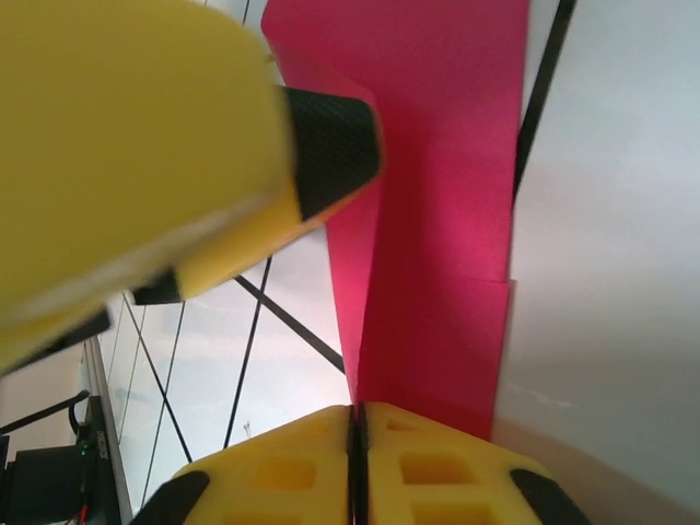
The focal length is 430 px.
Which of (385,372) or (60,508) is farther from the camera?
(60,508)

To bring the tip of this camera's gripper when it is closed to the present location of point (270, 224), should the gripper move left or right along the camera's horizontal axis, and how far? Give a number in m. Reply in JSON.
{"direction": "left", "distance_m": 0.020}

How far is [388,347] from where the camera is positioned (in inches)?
4.25

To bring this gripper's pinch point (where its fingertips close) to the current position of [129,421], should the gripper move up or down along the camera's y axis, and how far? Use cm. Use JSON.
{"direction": "down", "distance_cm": 9.0}

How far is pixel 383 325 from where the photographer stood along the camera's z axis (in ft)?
0.364

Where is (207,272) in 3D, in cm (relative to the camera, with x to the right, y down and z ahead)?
(-3.5, 0.1, 10.5)

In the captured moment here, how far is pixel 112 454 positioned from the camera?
38.5cm

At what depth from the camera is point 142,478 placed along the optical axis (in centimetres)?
29.1

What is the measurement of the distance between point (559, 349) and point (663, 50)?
51 mm

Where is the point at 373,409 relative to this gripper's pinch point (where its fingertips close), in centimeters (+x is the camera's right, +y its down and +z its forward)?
(0.3, -0.7, -0.9)

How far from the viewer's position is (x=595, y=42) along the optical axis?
0.077 meters

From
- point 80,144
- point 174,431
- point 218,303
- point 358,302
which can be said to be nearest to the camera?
point 80,144

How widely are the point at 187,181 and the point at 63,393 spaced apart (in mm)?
784

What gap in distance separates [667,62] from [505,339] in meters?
0.053

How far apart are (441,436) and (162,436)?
245 mm

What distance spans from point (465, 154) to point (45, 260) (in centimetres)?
8.5

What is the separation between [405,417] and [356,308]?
45 millimetres

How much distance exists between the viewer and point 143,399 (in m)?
0.316

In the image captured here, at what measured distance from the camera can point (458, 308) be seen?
93 mm

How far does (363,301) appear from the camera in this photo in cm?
11.9

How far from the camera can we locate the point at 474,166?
9.4 centimetres

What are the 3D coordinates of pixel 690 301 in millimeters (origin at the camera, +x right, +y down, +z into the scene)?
(49, 5, 61)

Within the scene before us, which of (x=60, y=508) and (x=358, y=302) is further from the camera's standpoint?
(x=60, y=508)

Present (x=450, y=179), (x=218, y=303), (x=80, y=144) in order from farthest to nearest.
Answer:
(x=218, y=303) → (x=450, y=179) → (x=80, y=144)

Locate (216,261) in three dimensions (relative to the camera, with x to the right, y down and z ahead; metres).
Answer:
(-0.032, -0.001, 0.103)

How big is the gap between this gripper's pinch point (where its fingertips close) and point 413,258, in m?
0.041

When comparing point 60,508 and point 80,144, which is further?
point 60,508
